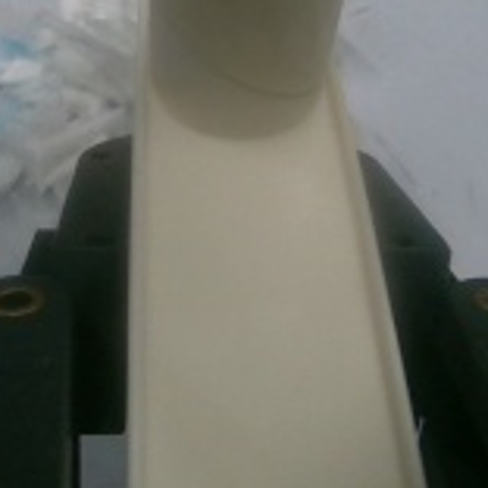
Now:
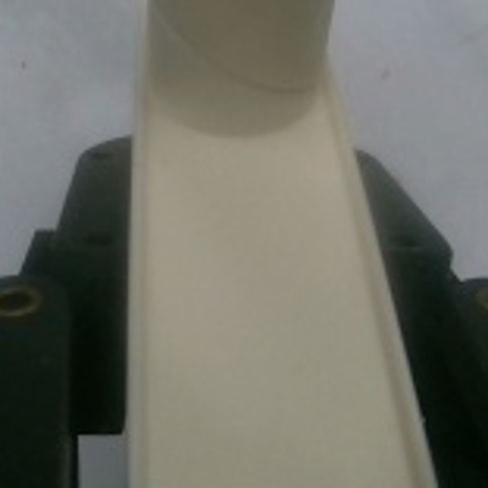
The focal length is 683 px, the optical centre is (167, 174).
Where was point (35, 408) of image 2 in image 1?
on the gripper
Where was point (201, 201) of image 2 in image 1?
moved
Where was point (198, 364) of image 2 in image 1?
moved
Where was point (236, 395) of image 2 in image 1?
moved
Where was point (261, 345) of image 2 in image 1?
moved
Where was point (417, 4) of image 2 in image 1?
out of view
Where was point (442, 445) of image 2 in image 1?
on the gripper
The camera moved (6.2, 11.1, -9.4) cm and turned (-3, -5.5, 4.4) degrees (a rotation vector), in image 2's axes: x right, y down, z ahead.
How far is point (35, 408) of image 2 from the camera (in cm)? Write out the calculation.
In image 1: it moves with the camera, so can't triangulate
Depth ≈ 5.8 cm
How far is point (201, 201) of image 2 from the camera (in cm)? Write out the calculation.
In image 1: it moved, so can't triangulate
Depth ≈ 8.6 cm
